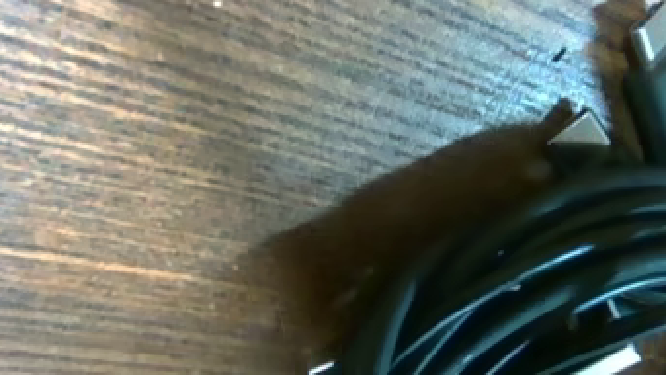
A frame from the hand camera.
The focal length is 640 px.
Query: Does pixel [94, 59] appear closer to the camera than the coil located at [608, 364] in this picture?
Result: yes
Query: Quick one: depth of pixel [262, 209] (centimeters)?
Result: ~8.6 centimeters
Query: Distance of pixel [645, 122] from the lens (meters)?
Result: ~0.097 meters
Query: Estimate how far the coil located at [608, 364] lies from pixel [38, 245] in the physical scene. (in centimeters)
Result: ~8.3 centimeters
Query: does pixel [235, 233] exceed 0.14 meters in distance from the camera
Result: no
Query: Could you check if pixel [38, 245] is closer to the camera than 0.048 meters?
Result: no
